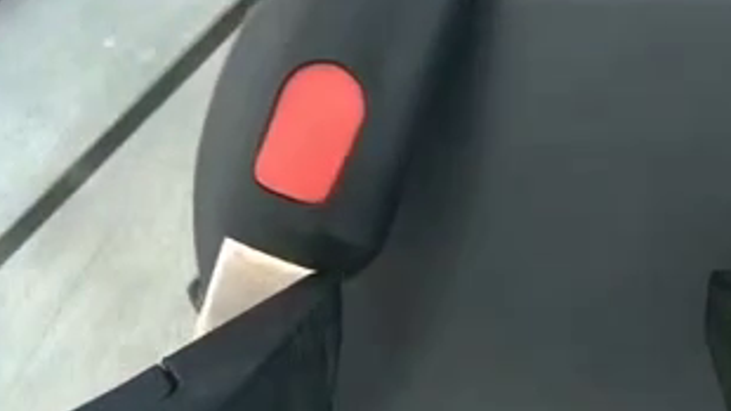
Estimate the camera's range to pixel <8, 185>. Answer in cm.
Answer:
191.4 centimetres
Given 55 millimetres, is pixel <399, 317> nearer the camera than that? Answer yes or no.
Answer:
no
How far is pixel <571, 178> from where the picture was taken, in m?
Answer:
0.118 metres
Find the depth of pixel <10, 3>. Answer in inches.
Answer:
91.5 inches
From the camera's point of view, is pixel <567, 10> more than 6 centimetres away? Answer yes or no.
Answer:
yes
